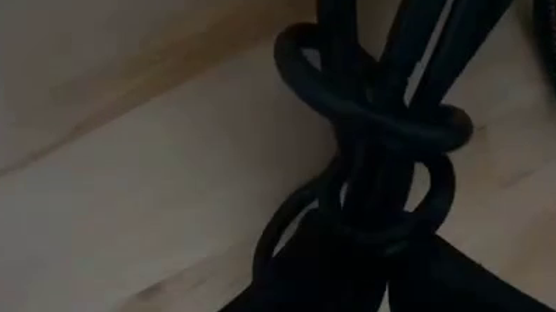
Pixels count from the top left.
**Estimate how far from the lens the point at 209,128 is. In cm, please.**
The depth of the point at 209,128 is 10.8 cm.

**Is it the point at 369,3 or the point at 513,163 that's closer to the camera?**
Of the point at 369,3 and the point at 513,163, the lower depth value goes to the point at 369,3.

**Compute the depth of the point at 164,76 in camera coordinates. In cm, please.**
From where the picture was taken, the point at 164,76 is about 10.0 cm away.

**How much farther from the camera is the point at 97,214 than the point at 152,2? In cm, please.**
With the point at 152,2 set to zero depth, the point at 97,214 sits at 2.5 cm.

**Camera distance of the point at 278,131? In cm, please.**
Seen from the camera, the point at 278,131 lies at a depth of 11.1 cm.

